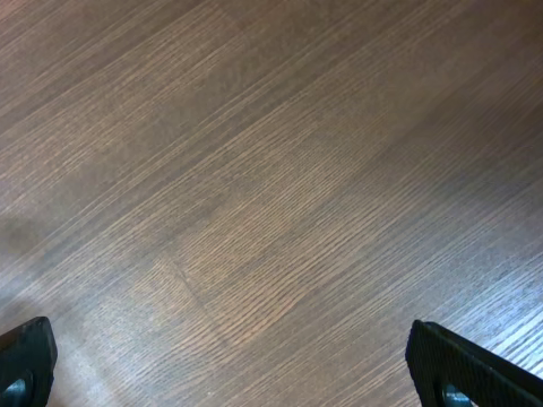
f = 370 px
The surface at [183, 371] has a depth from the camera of 29.1 centimetres.
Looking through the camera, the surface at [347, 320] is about 29.9 centimetres away.
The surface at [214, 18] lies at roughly 32.4 centimetres from the camera.
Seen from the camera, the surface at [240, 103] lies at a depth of 31.6 centimetres.
